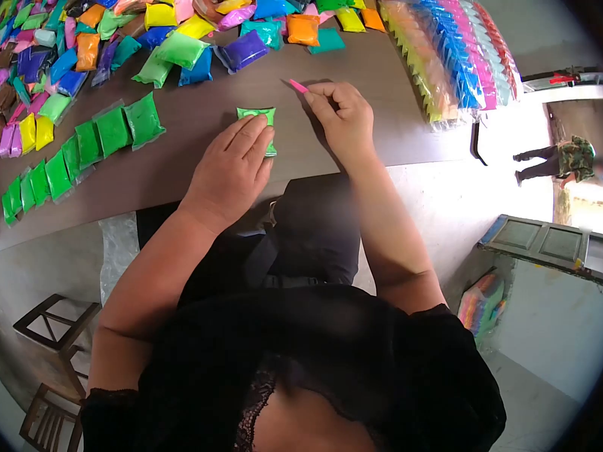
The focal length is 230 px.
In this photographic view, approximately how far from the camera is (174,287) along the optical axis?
0.234m

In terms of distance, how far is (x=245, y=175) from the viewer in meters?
0.246

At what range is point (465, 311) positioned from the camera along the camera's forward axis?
1.454 m

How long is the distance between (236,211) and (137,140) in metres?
0.172

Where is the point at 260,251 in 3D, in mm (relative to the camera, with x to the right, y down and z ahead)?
(-56, 35, 312)

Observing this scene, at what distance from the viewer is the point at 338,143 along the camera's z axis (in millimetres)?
282

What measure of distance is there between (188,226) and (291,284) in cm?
15.4

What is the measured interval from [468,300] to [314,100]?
186.9 cm

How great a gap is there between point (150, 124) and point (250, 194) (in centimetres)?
16.7

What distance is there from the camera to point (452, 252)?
1.335 meters

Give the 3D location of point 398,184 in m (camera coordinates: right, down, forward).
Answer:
(0.512, -0.213, 1.133)

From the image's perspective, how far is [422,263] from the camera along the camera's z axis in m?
0.300

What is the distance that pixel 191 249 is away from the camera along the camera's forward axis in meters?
0.249

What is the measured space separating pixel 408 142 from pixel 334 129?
188 millimetres

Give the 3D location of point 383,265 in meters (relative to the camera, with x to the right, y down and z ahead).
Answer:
(0.120, 0.057, 0.319)

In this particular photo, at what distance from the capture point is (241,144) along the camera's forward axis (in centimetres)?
24.1

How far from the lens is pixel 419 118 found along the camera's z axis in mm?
369
